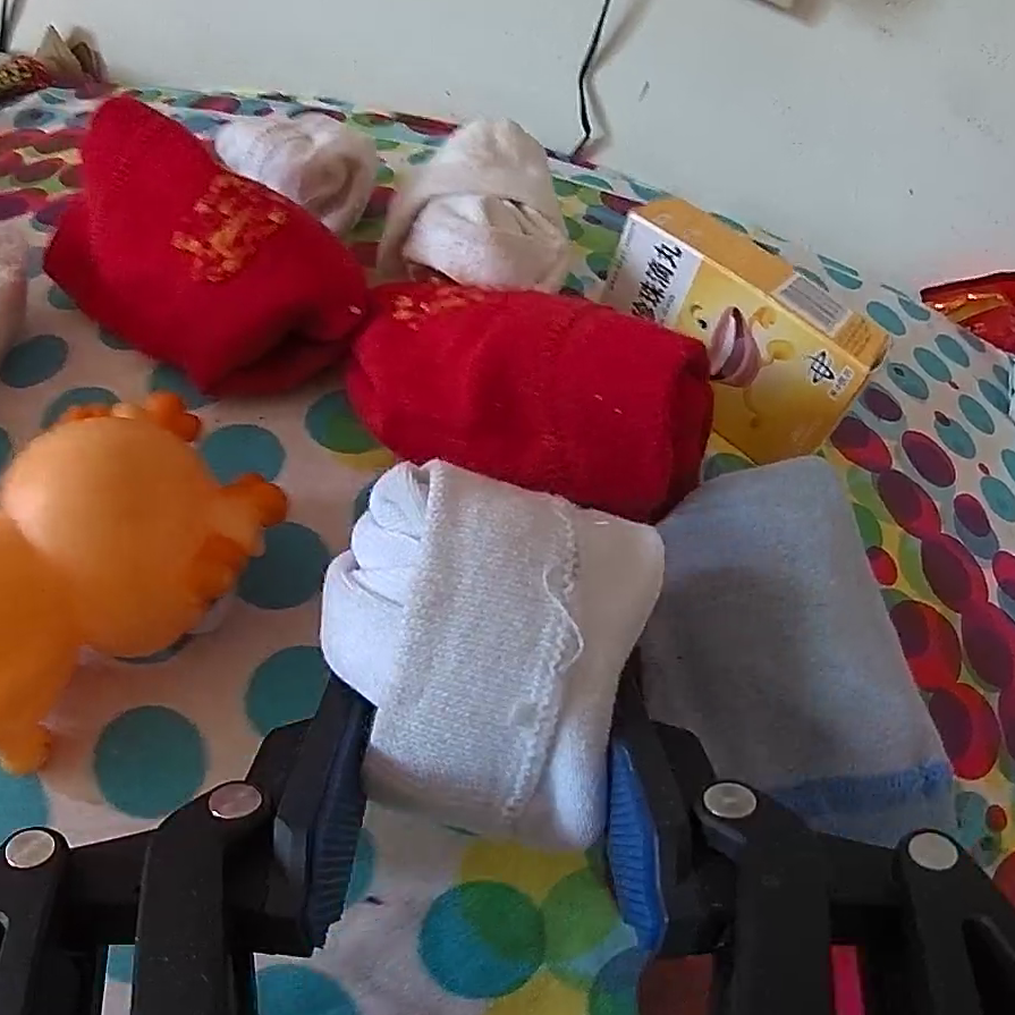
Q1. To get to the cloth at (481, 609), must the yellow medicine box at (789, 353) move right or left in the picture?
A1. left

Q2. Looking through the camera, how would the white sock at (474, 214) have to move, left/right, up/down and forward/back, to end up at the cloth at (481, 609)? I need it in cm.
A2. 0.2 right, then 9.0 down, then 8.9 back

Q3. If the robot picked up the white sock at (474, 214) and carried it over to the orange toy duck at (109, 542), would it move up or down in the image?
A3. down

